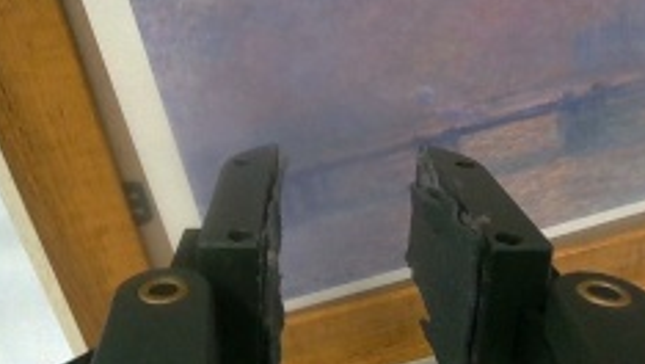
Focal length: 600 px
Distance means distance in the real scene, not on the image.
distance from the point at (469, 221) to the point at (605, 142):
12.8 cm
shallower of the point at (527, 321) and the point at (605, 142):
the point at (527, 321)
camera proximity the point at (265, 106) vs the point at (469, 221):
the point at (469, 221)
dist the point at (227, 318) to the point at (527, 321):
3.7 cm
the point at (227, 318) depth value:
7.4 cm
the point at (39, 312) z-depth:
22.7 cm
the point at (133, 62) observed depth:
15.3 cm
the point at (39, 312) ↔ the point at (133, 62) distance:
12.6 cm
